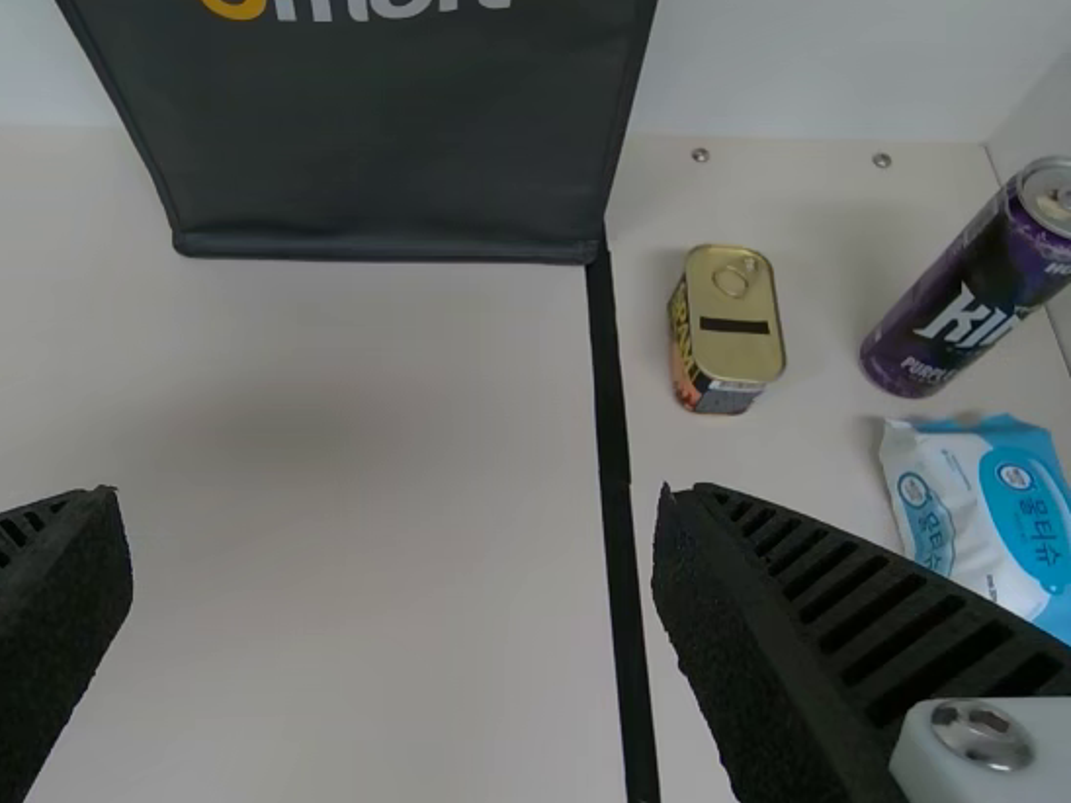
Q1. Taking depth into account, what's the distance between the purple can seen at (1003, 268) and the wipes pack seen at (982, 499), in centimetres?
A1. It comes to 12.2 centimetres.

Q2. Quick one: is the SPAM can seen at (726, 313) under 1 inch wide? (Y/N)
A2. N.

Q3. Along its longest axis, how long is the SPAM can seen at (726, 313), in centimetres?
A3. I make the SPAM can seen at (726, 313) about 10.7 centimetres.

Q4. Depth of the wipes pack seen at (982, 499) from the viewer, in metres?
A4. 0.413 metres, roughly.

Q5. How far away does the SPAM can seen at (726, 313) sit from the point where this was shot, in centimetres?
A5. Roughly 47.0 centimetres.

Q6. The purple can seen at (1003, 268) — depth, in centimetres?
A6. Depth: 39.1 centimetres.

